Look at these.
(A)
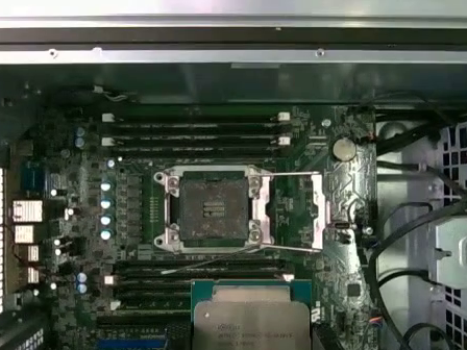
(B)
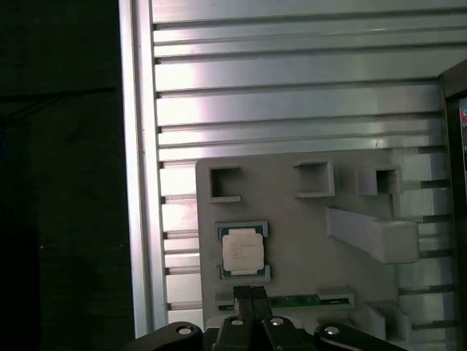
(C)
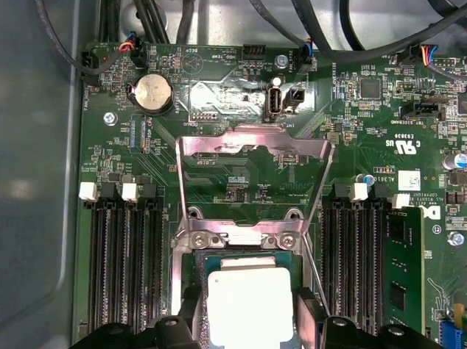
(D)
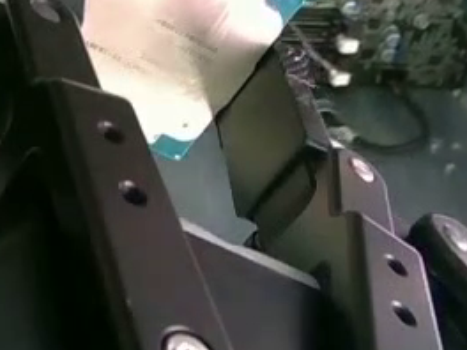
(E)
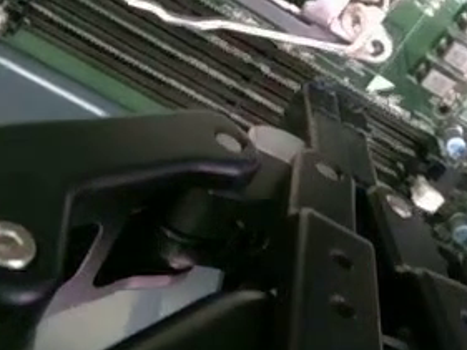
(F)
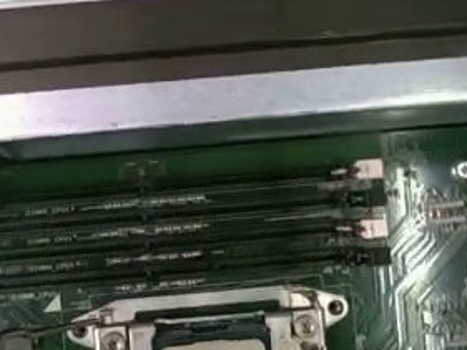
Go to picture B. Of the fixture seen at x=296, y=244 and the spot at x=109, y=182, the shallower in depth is the fixture seen at x=296, y=244.
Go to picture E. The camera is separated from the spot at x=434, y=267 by eleven centimetres.
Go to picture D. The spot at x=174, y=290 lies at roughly seven centimetres from the camera.
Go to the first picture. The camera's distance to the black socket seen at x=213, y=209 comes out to thirty-six centimetres.
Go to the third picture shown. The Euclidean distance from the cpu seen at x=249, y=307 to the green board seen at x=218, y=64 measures thirteen centimetres.
